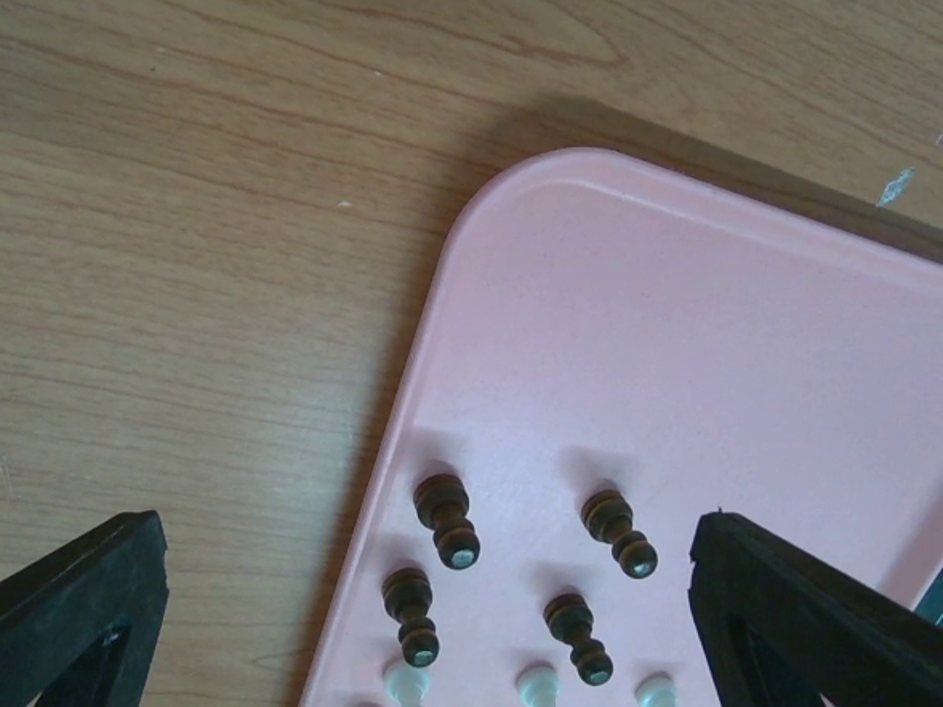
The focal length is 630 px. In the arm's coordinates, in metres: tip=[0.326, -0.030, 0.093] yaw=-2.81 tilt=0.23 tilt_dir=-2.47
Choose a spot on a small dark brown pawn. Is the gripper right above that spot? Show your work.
Small dark brown pawn: at (607, 514)
Going straight down, the gripper lands at: (363, 352)
Gap right in the image ≈ 0.072 m
Gap up in the image ≈ -0.056 m
Image right, in the arm's axes = (cos(yaw), sin(yaw)) = (cos(-2.81), sin(-2.81)) = (-0.946, -0.326)
Image up, in the arm's axes = (-sin(yaw), cos(yaw)) = (0.326, -0.946)
Move = gap right × image right + gap up × image up = 0.072 × (-0.946, -0.326) + (-0.056) × (0.326, -0.946) = (-0.086, 0.030) m
Goal = tip + move = (0.326, -0.030) + (-0.086, 0.030) = (0.240, 0.000) m
Length of the move = √((-0.086)² + 0.030²) = 0.091 m
Lined up (within 0.02 m)? 0.091 ≥ 0.02, so no
